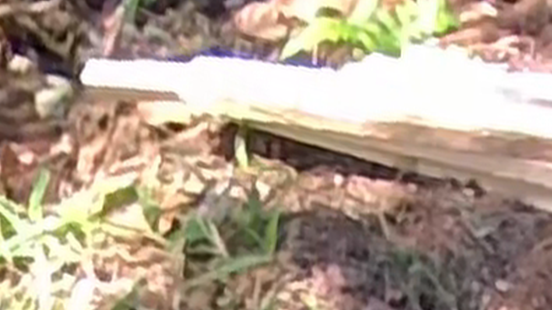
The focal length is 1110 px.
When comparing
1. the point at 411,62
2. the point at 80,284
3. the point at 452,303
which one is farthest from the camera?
the point at 411,62

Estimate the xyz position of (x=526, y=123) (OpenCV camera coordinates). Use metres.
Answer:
(0.258, -0.033, 1.133)

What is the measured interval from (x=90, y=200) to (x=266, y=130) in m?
0.207

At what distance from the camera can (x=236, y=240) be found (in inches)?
40.58

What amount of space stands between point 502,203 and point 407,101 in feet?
0.595

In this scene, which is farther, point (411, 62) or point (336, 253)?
point (411, 62)

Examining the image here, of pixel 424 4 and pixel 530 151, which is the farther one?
pixel 424 4

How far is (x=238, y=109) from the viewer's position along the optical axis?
1.237m

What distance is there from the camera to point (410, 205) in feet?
3.661

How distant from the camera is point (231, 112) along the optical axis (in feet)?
4.098

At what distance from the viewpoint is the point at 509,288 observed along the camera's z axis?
1024 mm

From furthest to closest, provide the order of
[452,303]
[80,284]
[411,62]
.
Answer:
[411,62] > [80,284] > [452,303]

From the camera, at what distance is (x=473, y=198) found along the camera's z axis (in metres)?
1.113

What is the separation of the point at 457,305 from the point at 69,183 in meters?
1.181

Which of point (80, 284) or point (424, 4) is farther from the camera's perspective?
point (424, 4)

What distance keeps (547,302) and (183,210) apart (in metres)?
0.375

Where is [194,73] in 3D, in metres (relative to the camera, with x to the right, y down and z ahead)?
(-0.088, -0.090, 1.256)

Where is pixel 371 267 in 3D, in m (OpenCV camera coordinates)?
(0.088, 0.104, 1.025)

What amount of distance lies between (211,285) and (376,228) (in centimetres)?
17.1

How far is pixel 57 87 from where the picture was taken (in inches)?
97.53

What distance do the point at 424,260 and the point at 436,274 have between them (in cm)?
1.8

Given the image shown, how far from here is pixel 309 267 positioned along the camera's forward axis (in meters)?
1.044

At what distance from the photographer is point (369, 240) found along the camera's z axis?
3.480 feet
